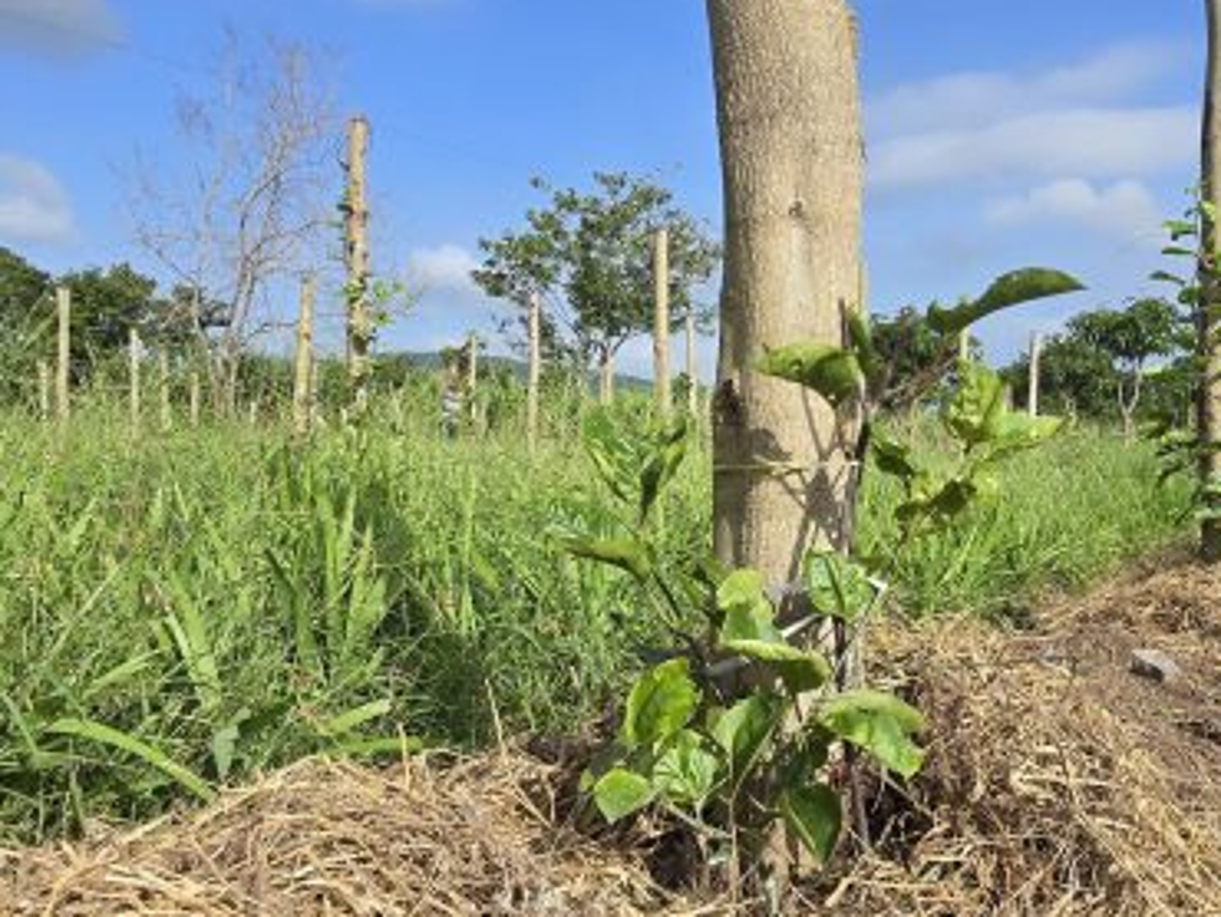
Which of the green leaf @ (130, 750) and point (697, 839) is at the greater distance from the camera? green leaf @ (130, 750)
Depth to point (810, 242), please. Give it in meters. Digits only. 1.701
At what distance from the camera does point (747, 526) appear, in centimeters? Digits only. 172.4
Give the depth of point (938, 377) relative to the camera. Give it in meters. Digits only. 1.687
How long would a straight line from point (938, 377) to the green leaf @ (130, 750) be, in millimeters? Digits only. 1047
